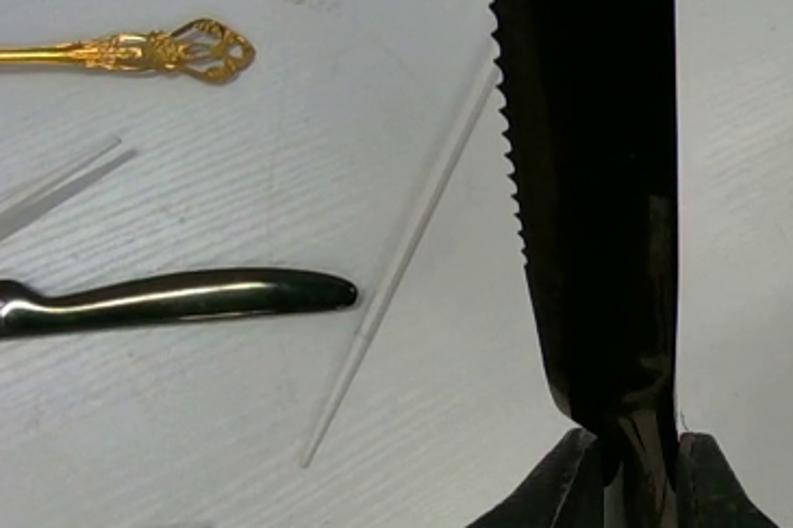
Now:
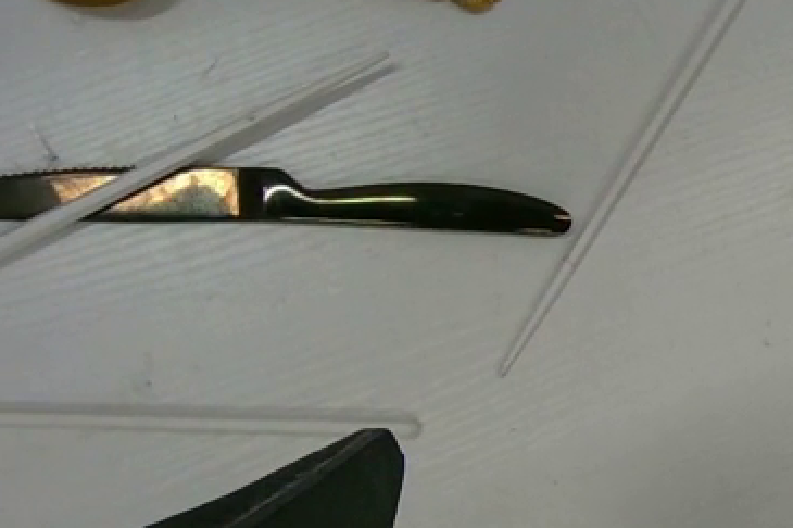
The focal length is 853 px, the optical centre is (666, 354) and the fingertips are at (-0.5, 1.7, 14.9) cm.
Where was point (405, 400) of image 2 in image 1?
[196, 511]
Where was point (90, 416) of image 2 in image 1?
out of view
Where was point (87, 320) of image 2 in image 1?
out of view
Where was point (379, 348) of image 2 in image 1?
[158, 459]
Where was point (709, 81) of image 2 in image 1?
[489, 125]
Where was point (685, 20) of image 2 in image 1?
[454, 65]
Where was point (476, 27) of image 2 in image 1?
[222, 99]
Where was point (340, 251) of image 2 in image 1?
[98, 358]
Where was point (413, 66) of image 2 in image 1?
[156, 148]
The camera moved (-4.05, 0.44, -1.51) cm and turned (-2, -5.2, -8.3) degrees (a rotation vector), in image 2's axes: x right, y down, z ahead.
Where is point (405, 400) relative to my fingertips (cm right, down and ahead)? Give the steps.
Match in image 1: (196, 511)
Lens distortion: small
With the camera's turn undone = (196, 511) rotated by (2, 5.2, 8.3) degrees = (279, 414)
Parallax in x = 279 − 405 = -126 px
Pixels from centre = 279 − 666 = -387 px
Depth = (focal length × move right − pixels from centre × move ahead) ÷ parallax = (853 × (-4.05) − (-387) × (-1.51)) ÷ (-126) = (-3454.65 − 584.37) ÷ (-126) = -4039.02 ÷ (-126) = 32.1 cm
Right of the camera = (x − centre x) × depth ÷ focal length = (405 − 666) × 32.1 ÷ 853 = -9.8 cm
Down from the camera = (y − centre y) × depth ÷ focal length = (400 − 354) × 32.1 ÷ 853 = 1.7 cm
Offset = (right, down, depth) − fingertips = (-9.8, 1.7, 32.1) − (-0.5, 1.7, 14.9) = (-9.3, 0.0, 17.2) cm
Between the fingers? no
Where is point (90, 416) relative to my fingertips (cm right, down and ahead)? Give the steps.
Match in image 1: out of view, so can't triangulate
Estimated depth ≈ 29.1 cm
Right of the camera ≈ -20.0 cm
Down from the camera ≈ 2.1 cm
Offset = (right, down, depth) − fingertips = (-20.0, 2.1, 29.1) − (-0.5, 1.7, 14.9) = (-19.5, 0.4, 14.2) cm
Between the fingers? no
